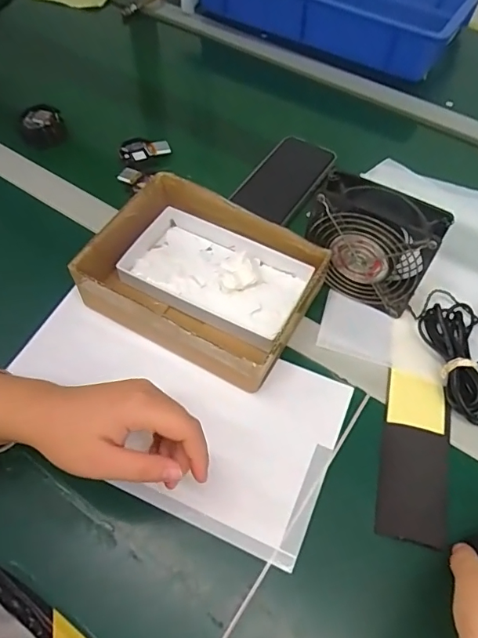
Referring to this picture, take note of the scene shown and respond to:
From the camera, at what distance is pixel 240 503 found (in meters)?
0.382

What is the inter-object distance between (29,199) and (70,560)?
0.403 m

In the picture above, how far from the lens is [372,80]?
70.8cm

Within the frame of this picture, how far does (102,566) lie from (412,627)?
229 mm

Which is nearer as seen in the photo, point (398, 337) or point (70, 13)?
point (398, 337)

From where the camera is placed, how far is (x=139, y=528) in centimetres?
37.2

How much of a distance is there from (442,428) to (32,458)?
349 millimetres

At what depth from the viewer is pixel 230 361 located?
405 millimetres

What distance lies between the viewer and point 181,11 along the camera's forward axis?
78.4 centimetres

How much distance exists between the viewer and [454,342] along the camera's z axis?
0.448 metres

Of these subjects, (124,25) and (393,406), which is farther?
(124,25)

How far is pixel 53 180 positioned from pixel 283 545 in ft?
1.570

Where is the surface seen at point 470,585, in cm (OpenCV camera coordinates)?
(14.7, 16.9, 30.3)

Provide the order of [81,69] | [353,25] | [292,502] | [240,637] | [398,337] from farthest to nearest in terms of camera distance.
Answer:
[81,69] → [353,25] → [398,337] → [292,502] → [240,637]

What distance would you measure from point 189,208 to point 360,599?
0.388 metres

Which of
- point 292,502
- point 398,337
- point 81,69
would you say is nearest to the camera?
point 292,502

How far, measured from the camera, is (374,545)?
0.370 m

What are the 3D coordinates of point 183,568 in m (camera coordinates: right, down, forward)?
(-0.042, 0.189, 0.361)

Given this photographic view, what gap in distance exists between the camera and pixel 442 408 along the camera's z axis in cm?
43.0

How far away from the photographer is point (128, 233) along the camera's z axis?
18.98 inches

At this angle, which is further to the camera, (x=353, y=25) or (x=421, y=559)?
(x=353, y=25)

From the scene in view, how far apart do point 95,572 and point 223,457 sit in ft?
0.417

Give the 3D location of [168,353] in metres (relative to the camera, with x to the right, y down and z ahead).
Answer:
(-0.067, 0.032, 0.452)
